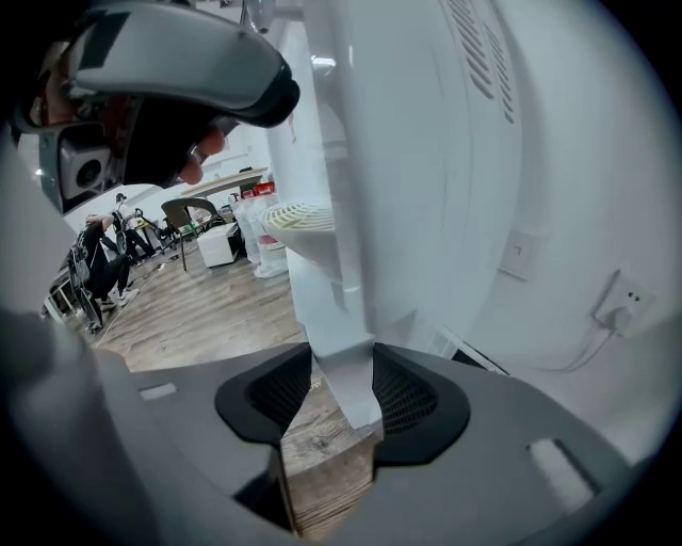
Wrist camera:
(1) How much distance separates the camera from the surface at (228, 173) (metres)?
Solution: 2.92
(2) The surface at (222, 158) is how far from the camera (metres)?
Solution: 2.71
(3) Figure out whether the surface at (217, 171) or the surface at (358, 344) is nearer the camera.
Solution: surface at (358, 344)
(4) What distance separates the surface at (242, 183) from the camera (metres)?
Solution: 1.72
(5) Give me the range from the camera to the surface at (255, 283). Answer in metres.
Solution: 0.88
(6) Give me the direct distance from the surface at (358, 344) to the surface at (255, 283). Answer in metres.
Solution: 0.94
